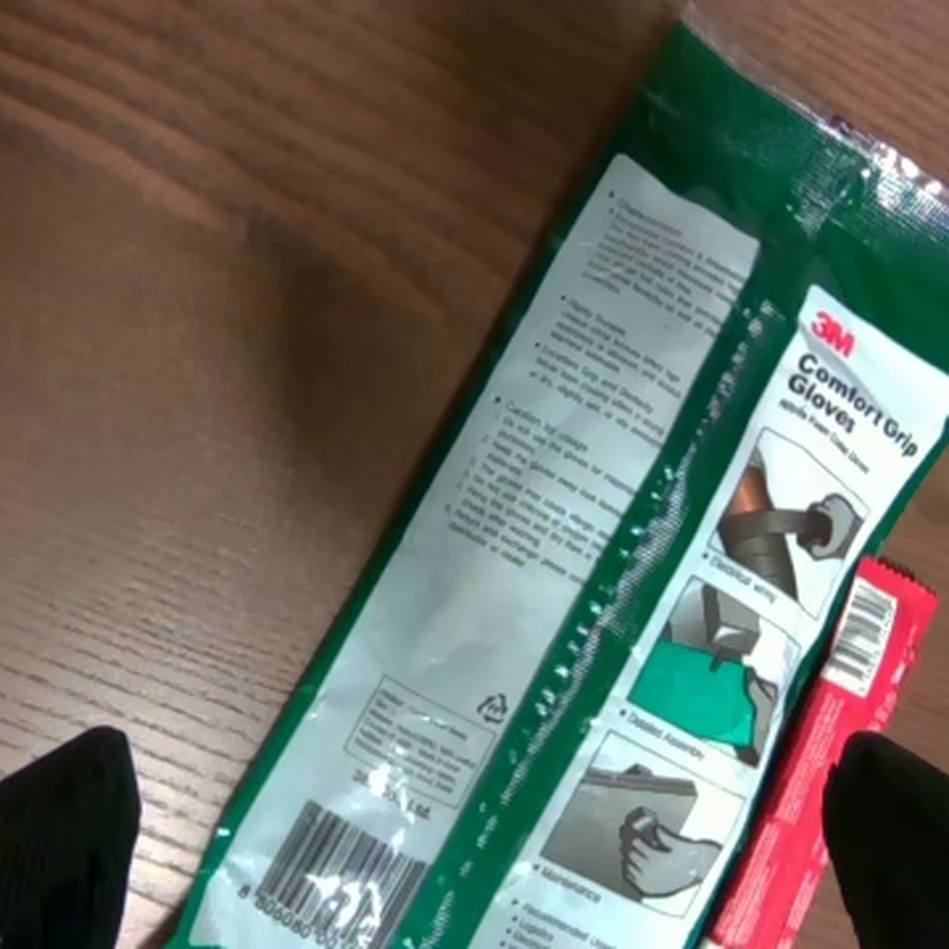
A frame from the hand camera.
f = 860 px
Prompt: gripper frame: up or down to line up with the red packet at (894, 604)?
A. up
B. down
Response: B. down

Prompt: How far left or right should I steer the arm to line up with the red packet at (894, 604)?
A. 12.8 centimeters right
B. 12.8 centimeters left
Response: A. 12.8 centimeters right

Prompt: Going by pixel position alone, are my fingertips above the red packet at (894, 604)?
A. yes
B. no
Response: B. no

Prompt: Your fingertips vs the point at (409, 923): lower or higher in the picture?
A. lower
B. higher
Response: B. higher

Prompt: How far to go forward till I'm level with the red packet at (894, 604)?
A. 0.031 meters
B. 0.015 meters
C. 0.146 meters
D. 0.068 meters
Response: C. 0.146 meters

